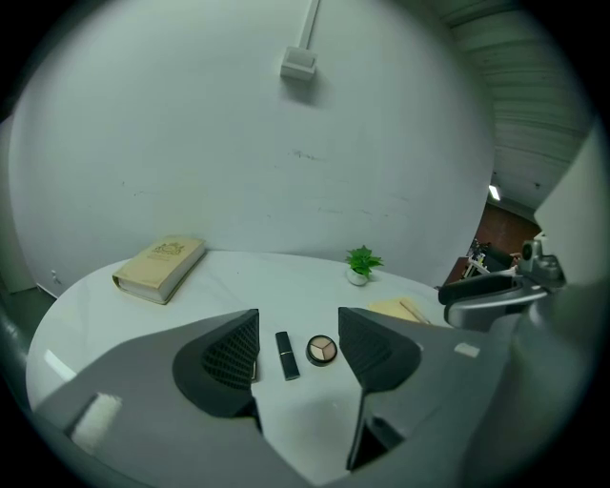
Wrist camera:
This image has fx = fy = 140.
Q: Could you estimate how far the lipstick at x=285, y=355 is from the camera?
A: The camera is 176 mm from the lipstick at x=285, y=355.
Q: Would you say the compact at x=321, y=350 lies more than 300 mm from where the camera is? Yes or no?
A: No.
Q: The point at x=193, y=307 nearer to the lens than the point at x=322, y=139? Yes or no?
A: Yes.
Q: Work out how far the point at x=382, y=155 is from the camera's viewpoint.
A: 426 mm.
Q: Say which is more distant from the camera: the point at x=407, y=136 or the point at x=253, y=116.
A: The point at x=407, y=136, by depth.
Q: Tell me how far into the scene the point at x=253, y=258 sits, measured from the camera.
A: Looks like 428 mm.
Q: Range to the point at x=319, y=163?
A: Maybe 396 mm.
